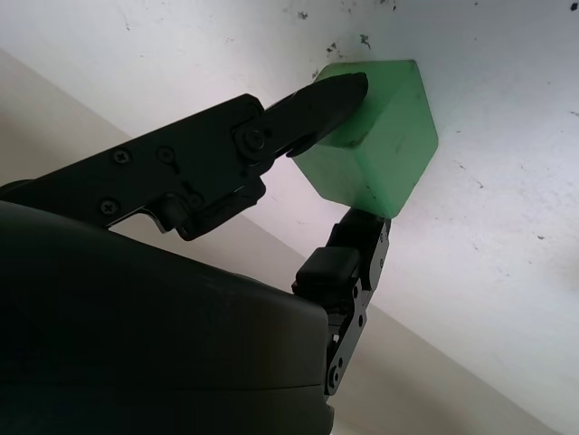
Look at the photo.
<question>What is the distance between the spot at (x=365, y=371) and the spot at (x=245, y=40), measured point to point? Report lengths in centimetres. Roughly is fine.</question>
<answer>99 centimetres</answer>
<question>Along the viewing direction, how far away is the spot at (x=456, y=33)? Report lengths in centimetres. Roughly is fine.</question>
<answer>13 centimetres</answer>
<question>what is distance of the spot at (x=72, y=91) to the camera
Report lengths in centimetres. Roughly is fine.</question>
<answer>55 centimetres</answer>
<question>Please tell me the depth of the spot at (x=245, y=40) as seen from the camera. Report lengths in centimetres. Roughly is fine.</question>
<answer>19 centimetres</answer>
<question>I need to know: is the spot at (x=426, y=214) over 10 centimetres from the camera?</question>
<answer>Yes</answer>
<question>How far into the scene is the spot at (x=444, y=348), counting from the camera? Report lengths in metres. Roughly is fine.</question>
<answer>0.69 metres</answer>
